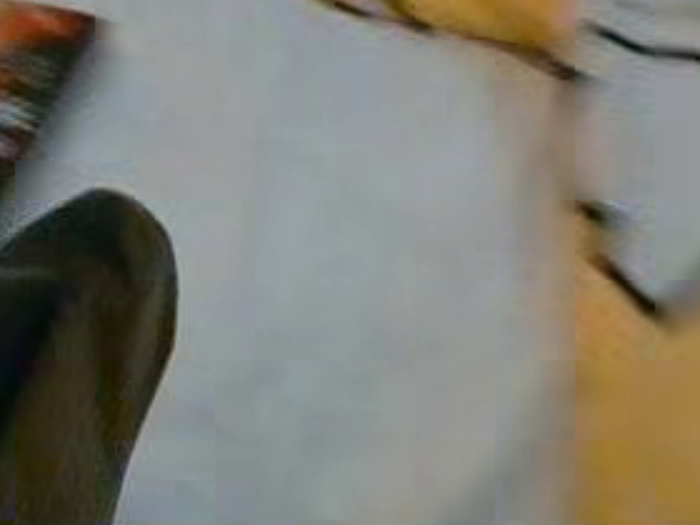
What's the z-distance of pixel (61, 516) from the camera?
Approximately 77 millimeters
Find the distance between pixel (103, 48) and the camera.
Approximately 448 millimeters
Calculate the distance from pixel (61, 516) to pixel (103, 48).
Approximately 398 millimeters
